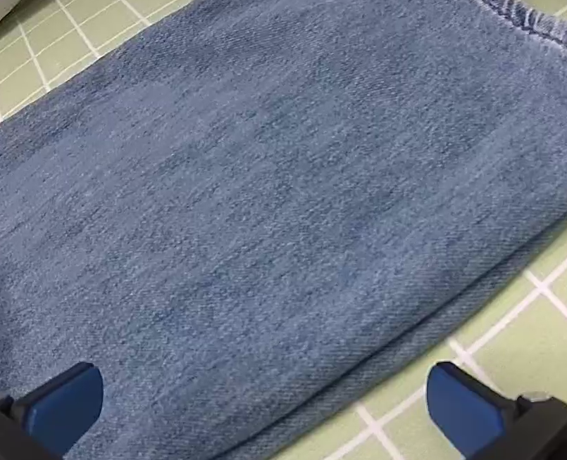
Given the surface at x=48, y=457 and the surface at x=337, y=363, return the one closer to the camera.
the surface at x=48, y=457

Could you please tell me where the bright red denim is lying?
The denim is actually blue, and it is lying on a green surface with white lines.

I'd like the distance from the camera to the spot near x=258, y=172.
roughly 209 mm

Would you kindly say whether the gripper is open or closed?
The gripper is open, with its two fingers spread well apart.

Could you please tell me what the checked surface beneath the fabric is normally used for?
Covering a surface

